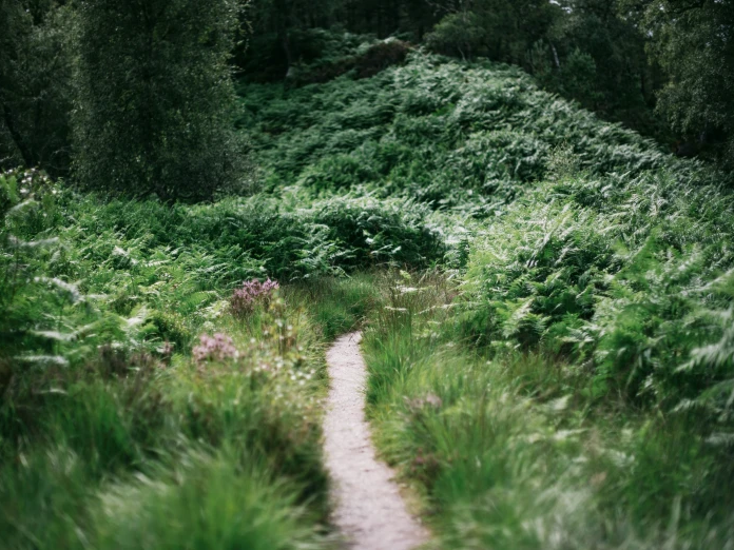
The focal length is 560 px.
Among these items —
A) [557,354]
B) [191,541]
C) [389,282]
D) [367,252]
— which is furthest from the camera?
[367,252]

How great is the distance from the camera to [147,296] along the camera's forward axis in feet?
22.5

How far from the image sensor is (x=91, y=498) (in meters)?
3.26

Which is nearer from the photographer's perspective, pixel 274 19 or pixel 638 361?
pixel 638 361

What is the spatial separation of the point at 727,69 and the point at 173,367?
1540cm

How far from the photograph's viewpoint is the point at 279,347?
5698 mm

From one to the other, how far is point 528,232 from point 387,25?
40.6 meters

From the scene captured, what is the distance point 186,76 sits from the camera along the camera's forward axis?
1285 centimetres

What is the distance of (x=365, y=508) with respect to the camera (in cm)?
380

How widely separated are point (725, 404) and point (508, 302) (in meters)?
2.41

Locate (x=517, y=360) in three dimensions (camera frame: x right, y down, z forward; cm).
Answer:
(141, 81, 531)

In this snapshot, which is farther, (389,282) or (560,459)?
(389,282)

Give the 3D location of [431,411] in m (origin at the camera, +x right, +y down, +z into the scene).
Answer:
(0.50, 1.06, 4.39)

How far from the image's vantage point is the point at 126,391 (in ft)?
13.4

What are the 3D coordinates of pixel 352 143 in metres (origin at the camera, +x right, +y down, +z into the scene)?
(-0.50, -4.52, 19.29)

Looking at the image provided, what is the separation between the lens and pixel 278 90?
2668cm

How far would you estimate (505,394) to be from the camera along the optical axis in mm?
4501

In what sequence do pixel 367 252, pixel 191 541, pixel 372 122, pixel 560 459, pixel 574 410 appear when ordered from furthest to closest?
1. pixel 372 122
2. pixel 367 252
3. pixel 574 410
4. pixel 560 459
5. pixel 191 541

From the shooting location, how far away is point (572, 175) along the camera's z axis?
13197 millimetres

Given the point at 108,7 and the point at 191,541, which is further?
the point at 108,7

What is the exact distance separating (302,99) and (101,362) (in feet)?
71.7

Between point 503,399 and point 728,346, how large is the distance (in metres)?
1.61

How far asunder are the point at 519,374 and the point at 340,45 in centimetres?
2658
